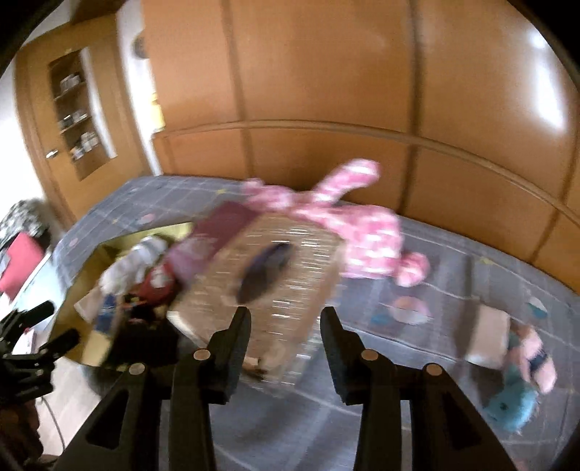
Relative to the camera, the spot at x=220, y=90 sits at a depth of 0.433 metres.
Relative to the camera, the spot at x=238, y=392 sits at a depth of 0.208 metres.
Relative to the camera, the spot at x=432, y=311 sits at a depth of 0.253 metres.
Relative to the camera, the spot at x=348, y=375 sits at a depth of 0.071 metres.
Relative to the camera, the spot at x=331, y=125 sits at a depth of 0.386 metres.
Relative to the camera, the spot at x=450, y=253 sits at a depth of 0.319 metres.
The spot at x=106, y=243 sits 0.389 metres from the camera.
